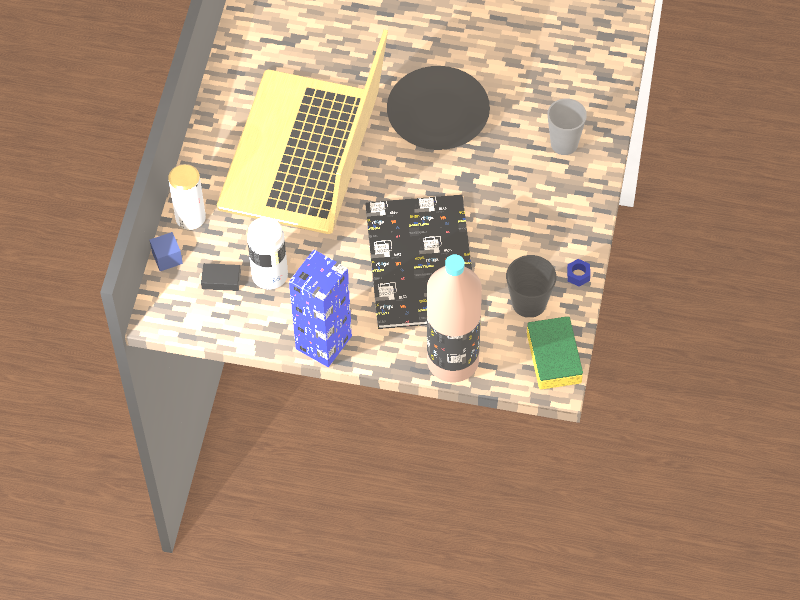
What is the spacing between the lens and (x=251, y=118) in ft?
13.380

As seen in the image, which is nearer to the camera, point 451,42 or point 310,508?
point 451,42

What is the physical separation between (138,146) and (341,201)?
125.7 cm

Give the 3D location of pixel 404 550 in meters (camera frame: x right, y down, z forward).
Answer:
(0.009, 0.506, 4.598)

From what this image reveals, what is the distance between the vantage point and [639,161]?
4.861m

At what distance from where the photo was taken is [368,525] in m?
4.627

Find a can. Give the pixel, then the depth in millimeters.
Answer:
[187,196], 3877 millimeters

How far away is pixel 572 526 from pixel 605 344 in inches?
17.06

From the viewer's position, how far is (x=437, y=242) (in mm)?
3939

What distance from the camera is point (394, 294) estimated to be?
3886mm

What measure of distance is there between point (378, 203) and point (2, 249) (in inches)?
51.07

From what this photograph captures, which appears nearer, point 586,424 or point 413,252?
point 413,252

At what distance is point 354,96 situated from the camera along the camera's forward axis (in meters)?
4.100

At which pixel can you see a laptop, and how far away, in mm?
(300,148), 4044 mm

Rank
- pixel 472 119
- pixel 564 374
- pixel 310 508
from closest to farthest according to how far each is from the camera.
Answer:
pixel 564 374 → pixel 472 119 → pixel 310 508

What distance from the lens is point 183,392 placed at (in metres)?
4.443

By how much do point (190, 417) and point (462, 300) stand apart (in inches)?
43.64

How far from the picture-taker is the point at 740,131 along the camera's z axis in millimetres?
5115

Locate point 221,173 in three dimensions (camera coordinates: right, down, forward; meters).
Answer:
(-0.316, -0.224, 4.033)
